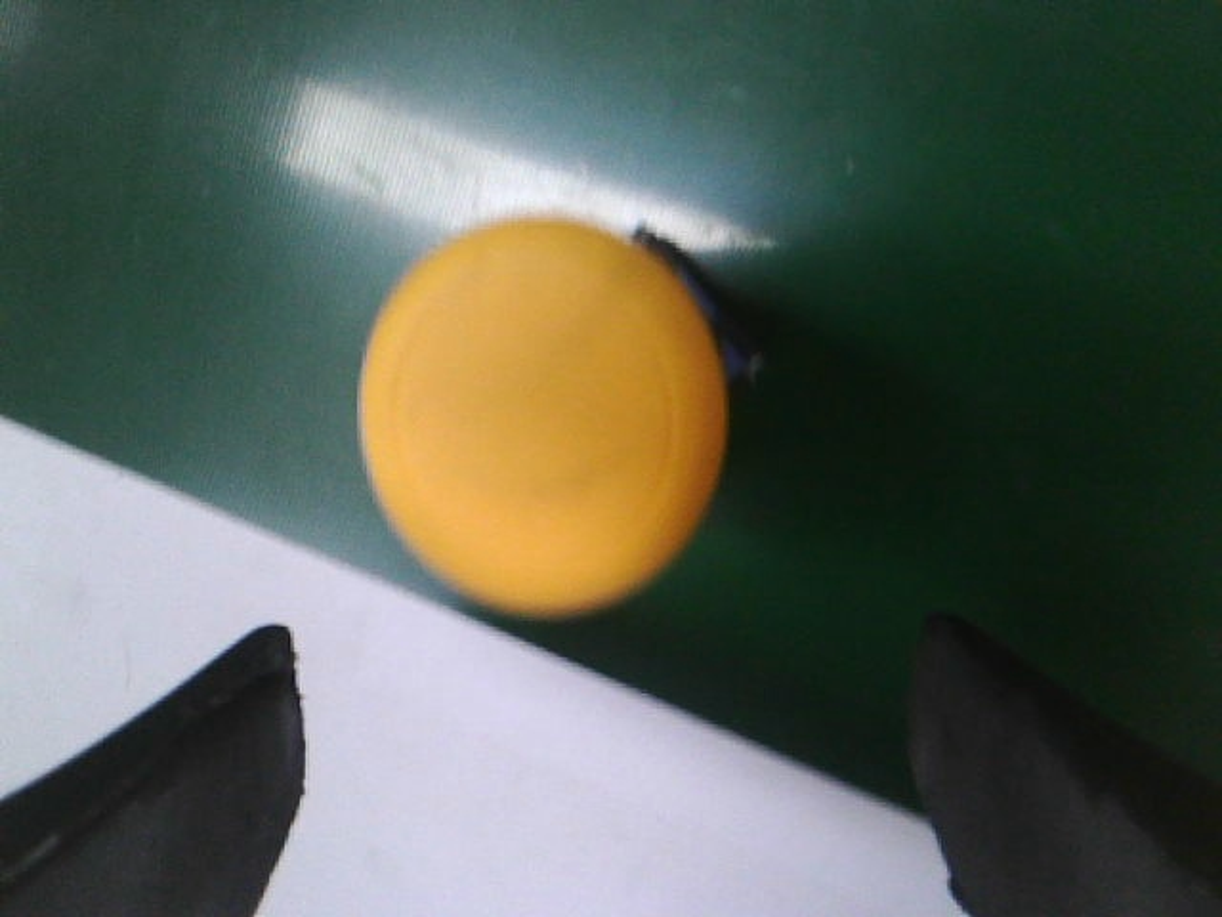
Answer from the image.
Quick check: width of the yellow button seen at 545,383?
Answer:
around 4.1 cm
